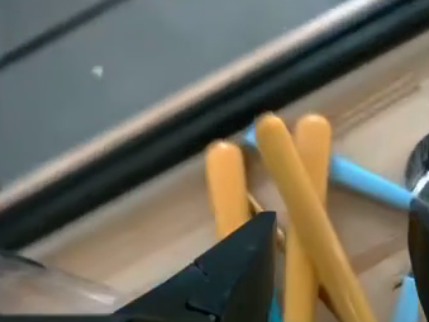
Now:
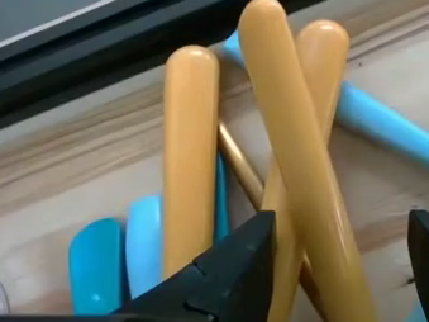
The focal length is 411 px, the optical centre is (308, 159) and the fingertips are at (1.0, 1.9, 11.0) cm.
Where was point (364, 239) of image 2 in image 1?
[357, 263]
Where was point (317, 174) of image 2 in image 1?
[318, 222]
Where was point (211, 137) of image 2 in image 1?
[245, 206]
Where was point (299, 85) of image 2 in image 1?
[299, 168]
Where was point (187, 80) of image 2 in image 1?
[222, 169]
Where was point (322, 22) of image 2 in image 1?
[310, 115]
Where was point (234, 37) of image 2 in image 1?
[251, 132]
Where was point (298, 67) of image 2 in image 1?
[296, 156]
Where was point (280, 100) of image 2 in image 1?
[288, 178]
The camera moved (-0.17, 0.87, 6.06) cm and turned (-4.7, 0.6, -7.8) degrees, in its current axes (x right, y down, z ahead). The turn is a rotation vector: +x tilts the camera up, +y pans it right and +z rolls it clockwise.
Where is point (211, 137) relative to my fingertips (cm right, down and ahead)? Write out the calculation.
Match in image 1: (245, 206)
Lens distortion: small
Corrected for the turn = (245, 206) rotated by (4.7, -0.6, 7.8) degrees = (237, 163)
Shift in x = 237 - 211 = 26 px
Pixels from centre = 237 - 308 = -71 px
Depth = (focal length * move right - pixels from centre * move ahead) / shift = (411 * (-0.17) - (-71) * 6.06) / 26 = (-69.87 - (-430.26)) / 26 = 360.39 / 26 = 13.9 cm
Right of the camera = (x - centre x) * depth / focal length = (211 - 308) * 13.9 / 411 = -3.3 cm
Down from the camera = (y - centre y) * depth / focal length = (137 - 159) * 13.9 / 411 = -0.7 cm
Offset = (right, down, depth) - fingertips = (-3.3, -0.7, 13.9) - (1.0, 1.9, 11.0) = (-4.3, -2.6, 2.9) cm
If I closed now, would that point be between the fingertips? no
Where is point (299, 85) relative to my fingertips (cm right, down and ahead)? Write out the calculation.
Match in image 1: (299, 168)
Lens distortion: small
Corrected for the turn = (299, 168) rotated by (4.7, -0.6, 7.8) degrees = (296, 133)
Shift in y = 133 - 85 = 48 px
Pixels from centre = 133 - 159 = -26 px
Depth = (focal length * move down - pixels from centre * move ahead) / shift = (411 * 0.87 - (-26) * 6.06) / 48 = (357.57 - (-157.56)) / 48 = 515.13 / 48 = 10.7 cm
Right of the camera = (x - centre x) * depth / focal length = (299 - 308) * 10.7 / 411 = -0.2 cm
Down from the camera = (y - centre y) * depth / focal length = (85 - 159) * 10.7 / 411 = -1.9 cm
Offset = (right, down, depth) - fingertips = (-0.2, -1.9, 10.7) - (1.0, 1.9, 11.0) = (-1.2, -3.8, -0.3) cm
If I closed now, would that point be between the fingertips? no
